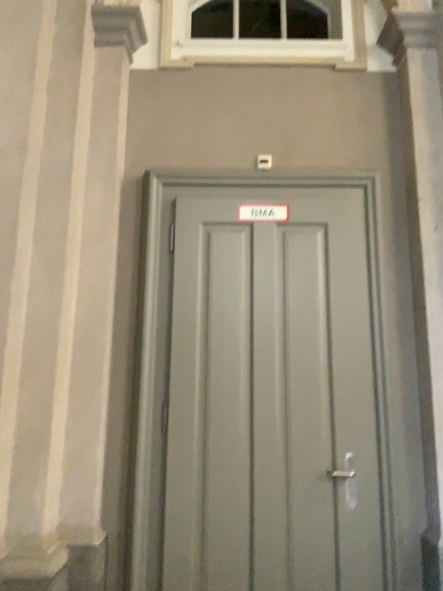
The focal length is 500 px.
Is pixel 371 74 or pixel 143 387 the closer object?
pixel 143 387

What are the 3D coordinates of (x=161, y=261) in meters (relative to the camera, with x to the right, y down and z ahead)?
(-0.35, -0.19, 2.82)

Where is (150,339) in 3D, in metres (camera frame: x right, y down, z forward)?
(-0.40, 0.25, 2.73)

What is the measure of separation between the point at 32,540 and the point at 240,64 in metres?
2.95

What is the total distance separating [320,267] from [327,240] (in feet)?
0.57

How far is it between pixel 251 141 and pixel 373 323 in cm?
134

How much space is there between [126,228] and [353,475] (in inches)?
73.4

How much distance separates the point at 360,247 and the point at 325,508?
1.43 m

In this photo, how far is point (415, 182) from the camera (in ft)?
9.43

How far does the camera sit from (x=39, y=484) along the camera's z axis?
2.34 meters

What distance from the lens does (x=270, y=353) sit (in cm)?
270

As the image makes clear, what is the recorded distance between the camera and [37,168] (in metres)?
2.60

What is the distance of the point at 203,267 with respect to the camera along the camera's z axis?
2.80 meters

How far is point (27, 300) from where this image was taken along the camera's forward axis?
244 cm

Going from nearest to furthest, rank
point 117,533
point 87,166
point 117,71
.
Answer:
point 117,533 → point 87,166 → point 117,71

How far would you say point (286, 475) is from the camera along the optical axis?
8.44 feet

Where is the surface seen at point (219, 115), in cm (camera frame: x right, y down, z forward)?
(-2, -113, 313)

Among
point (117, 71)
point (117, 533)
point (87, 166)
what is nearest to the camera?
point (117, 533)

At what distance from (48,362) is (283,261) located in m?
1.37

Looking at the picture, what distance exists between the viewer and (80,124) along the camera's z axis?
109 inches

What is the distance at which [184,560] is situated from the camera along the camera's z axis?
2.47 m

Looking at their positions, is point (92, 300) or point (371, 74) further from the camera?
point (371, 74)

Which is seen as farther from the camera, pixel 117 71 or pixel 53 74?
pixel 117 71
